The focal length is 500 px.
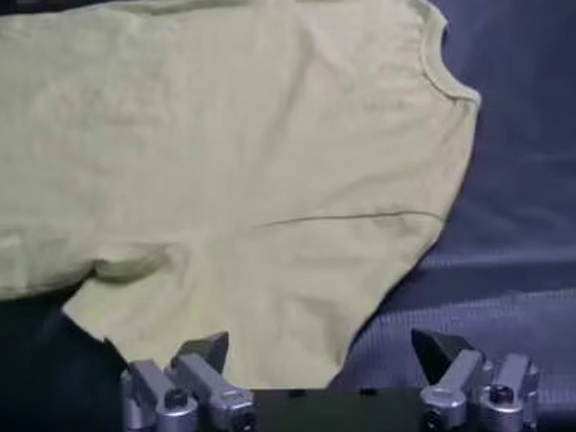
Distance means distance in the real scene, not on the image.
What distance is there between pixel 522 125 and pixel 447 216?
0.109m

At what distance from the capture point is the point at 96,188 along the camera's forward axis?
0.377 m

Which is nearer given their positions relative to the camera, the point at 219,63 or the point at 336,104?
the point at 336,104

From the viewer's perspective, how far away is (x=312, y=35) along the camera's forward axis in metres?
0.501

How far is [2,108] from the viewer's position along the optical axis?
498 mm

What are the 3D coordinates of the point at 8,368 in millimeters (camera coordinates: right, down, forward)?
(-161, 88, 285)

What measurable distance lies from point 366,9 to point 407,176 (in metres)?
0.268

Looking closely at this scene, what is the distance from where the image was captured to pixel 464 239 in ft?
0.975

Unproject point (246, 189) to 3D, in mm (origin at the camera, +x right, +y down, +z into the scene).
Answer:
(-29, -18, 351)

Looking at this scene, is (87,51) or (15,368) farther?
(87,51)

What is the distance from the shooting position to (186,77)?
481 millimetres

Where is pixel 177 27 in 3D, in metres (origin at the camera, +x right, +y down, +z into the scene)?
(-0.125, -0.213, 0.565)

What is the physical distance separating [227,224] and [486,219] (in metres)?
0.166

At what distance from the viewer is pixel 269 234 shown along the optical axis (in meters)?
0.316

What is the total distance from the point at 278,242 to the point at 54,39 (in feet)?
1.502

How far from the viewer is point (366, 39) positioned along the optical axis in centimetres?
47.9

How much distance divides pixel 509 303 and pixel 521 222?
2.41 inches

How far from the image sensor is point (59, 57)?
56.4cm

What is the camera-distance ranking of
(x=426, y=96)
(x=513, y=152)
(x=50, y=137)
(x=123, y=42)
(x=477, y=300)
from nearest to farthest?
(x=477, y=300)
(x=513, y=152)
(x=426, y=96)
(x=50, y=137)
(x=123, y=42)

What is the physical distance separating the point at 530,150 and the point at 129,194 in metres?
0.288

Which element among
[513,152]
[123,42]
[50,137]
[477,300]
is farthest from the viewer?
[123,42]

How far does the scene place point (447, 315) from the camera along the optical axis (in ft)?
0.861

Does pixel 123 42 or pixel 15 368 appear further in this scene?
pixel 123 42
